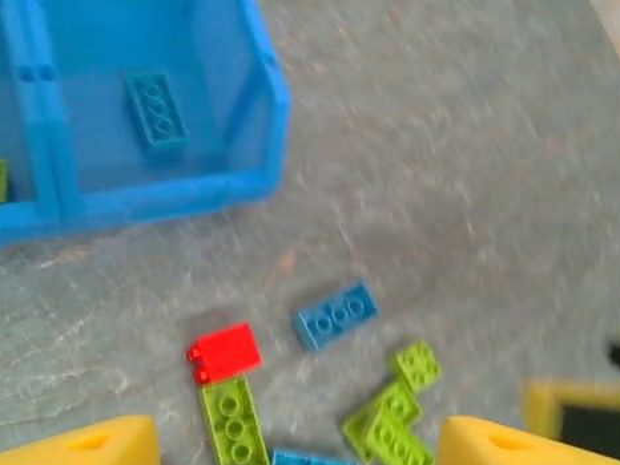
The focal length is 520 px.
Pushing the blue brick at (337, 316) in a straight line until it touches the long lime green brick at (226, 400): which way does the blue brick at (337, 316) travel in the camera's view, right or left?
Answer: Left
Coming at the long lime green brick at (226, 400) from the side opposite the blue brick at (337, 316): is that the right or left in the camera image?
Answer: Left
